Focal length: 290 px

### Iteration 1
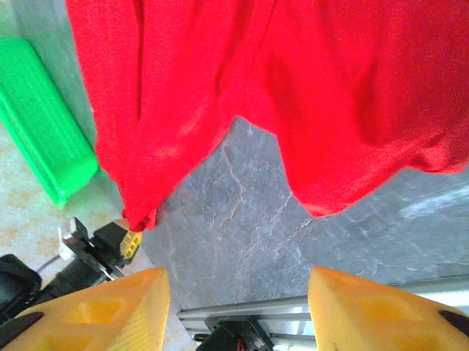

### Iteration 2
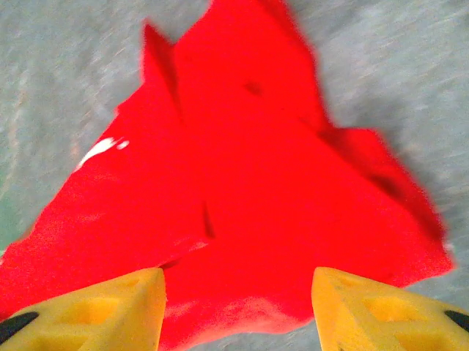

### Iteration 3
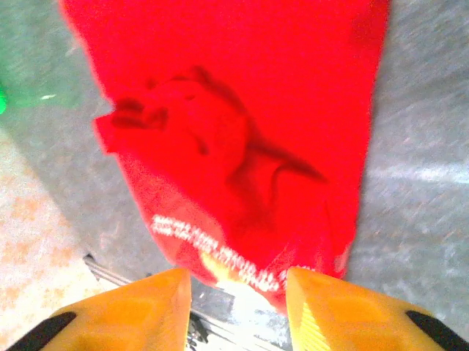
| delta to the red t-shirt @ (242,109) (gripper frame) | Right by 2 millimeters; up by 33 millimeters; forward by 97 millimeters |
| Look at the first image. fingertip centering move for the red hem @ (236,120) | Left by 1 millimeter; up by 6 millimeters |
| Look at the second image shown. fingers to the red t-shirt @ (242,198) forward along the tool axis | 106 millimeters |
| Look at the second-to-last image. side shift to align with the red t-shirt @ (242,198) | Right by 3 millimeters |
